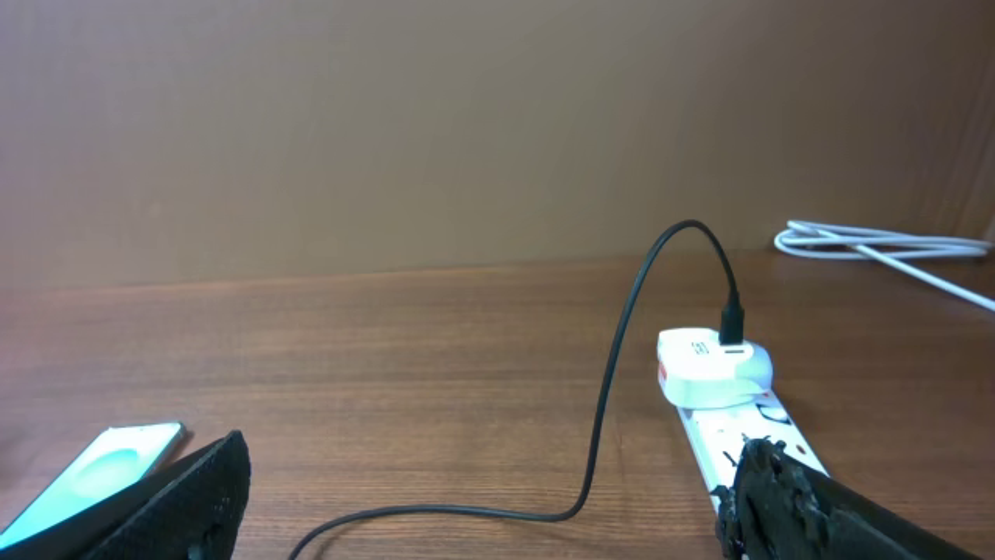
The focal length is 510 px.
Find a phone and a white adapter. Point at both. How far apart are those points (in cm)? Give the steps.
Phone: pixel (126, 451), depth ≈ 35.9 cm
White adapter: pixel (717, 375), depth ≈ 32.1 cm
Offset in the image plane ≈ 41.2 cm
Depth offset = 35.9 - 32.1 = 3.8 cm
Total distance = √(offset in the image plane² + depth offset²) = √(41.2² + 3.8²) = 41.4 cm
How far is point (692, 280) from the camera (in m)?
0.542
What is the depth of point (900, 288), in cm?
49.5
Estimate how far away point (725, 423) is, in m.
0.317
